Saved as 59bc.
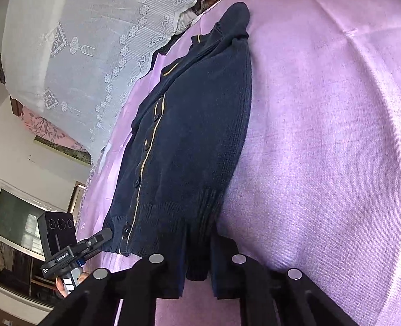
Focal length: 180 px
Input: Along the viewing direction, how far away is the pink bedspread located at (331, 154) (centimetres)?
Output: Roughly 7.3 cm.
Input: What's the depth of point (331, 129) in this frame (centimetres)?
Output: That's 7.6 cm.
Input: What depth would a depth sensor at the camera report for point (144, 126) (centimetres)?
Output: Point (144, 126) sits about 35.0 cm away.
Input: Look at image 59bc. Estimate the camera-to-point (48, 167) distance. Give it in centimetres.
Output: Its depth is about 144.5 cm.
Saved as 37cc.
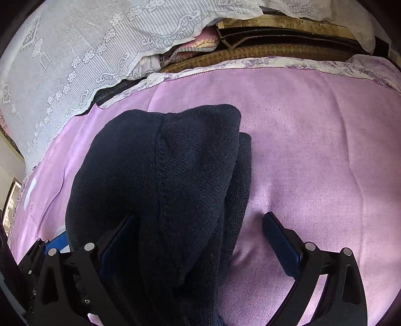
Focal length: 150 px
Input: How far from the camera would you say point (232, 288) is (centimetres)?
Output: The camera is 8.3 cm from point (232, 288).
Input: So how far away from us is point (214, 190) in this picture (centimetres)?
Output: 8.9 cm or so.
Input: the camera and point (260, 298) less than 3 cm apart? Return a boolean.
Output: false
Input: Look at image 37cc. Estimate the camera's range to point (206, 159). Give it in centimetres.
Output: It's about 9.7 cm away.
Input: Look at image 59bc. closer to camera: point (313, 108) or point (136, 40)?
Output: Point (313, 108) is the nearer one.
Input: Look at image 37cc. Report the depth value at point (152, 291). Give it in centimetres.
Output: Its depth is about 7.0 cm.
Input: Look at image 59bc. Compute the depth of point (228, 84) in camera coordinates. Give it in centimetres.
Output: It's about 16.8 cm away.
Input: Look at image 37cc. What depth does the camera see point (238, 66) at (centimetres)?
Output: Looks like 19.7 cm.
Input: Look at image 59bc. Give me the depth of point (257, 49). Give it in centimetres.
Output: Approximately 16.1 cm.
